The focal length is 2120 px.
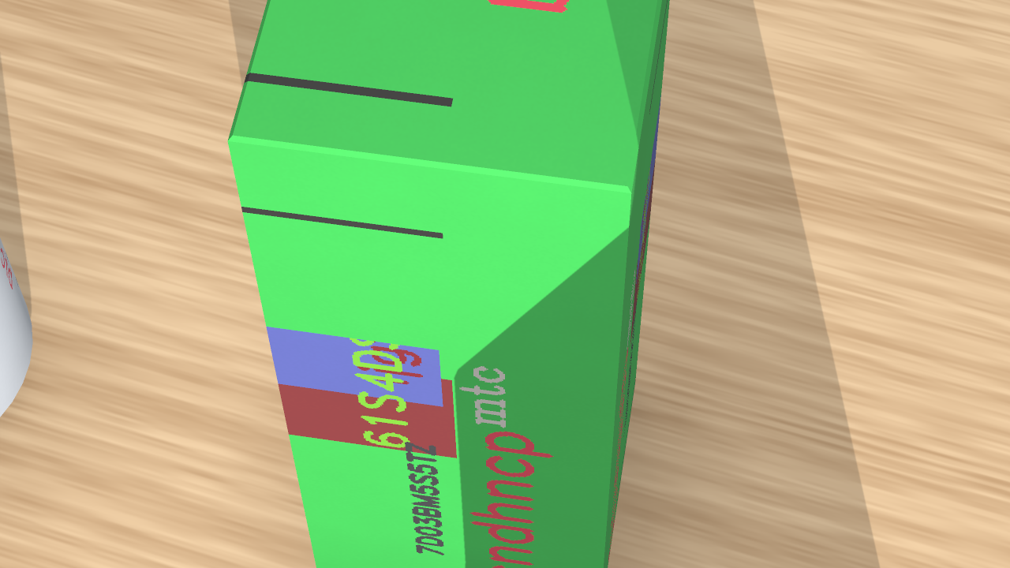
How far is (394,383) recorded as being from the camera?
435mm

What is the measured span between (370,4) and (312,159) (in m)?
0.03

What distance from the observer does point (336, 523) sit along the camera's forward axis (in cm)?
49.9

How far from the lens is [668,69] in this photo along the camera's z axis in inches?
24.31

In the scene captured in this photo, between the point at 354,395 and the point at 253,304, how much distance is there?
0.461 ft

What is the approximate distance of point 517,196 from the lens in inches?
14.53

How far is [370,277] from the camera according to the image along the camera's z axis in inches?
15.77

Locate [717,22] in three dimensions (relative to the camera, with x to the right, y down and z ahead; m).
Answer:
(0.063, -0.077, 0.626)

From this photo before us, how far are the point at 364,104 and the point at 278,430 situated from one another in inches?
7.90

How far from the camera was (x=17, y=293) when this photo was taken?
21.68 inches

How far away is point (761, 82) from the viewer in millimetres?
615

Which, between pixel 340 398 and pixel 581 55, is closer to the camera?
pixel 581 55

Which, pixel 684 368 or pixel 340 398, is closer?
pixel 340 398

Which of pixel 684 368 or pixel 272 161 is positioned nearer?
pixel 272 161

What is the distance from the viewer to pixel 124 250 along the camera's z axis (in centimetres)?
58.7

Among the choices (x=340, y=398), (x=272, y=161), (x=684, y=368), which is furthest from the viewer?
(x=684, y=368)

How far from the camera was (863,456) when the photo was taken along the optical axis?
1.809 ft

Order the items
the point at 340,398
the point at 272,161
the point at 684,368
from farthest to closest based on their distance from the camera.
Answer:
the point at 684,368, the point at 340,398, the point at 272,161

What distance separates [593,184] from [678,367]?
209 mm

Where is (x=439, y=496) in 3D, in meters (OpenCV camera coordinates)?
(-0.015, 0.048, 0.478)

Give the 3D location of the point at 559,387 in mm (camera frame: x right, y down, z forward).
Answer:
(11, 21, 425)

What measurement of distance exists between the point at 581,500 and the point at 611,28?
0.13 metres

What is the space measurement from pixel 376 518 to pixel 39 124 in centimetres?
18.5
